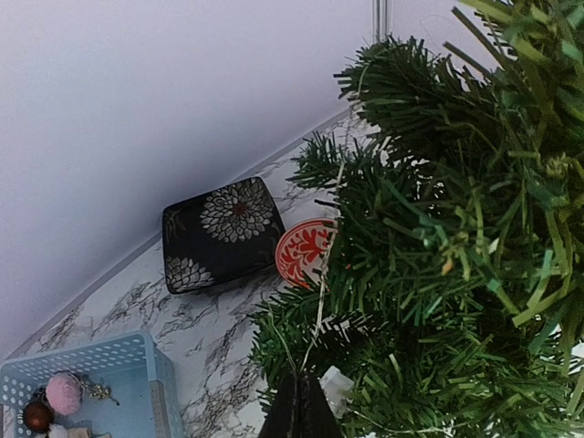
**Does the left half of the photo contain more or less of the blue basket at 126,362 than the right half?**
More.

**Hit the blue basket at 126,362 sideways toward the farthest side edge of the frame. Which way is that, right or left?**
Right.

